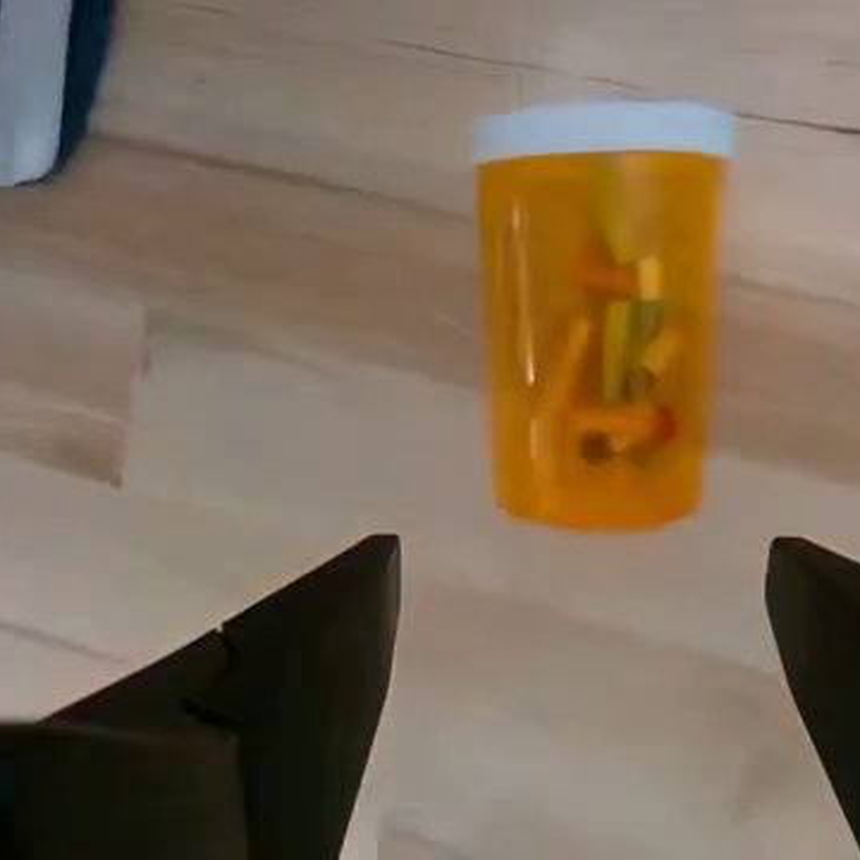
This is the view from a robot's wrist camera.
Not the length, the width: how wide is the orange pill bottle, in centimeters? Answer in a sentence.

It measures about 4.4 cm.

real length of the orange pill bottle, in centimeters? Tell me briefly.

Best guess, 8.2 cm.

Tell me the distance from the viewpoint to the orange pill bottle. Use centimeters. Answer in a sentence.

That's 14.1 cm.

